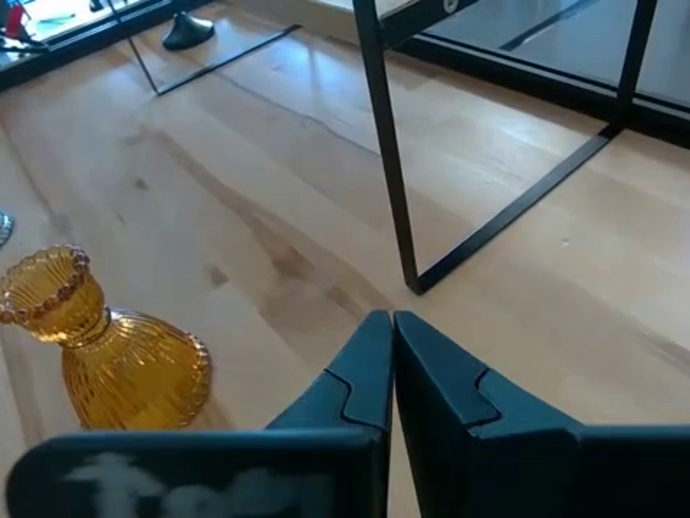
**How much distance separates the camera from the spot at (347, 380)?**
The distance from the camera to the spot at (347, 380) is 0.071 meters.

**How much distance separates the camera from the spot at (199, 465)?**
The distance from the camera to the spot at (199, 465) is 0.035 meters.

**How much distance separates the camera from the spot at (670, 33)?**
The distance from the camera to the spot at (670, 33) is 0.371 meters.

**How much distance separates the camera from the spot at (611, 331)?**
The distance from the camera to the spot at (611, 331) is 0.223 meters.

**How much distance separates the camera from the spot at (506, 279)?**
The distance from the camera to the spot at (506, 279) is 0.255 meters.

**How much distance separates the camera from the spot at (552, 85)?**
The distance from the camera to the spot at (552, 85) is 0.359 meters.

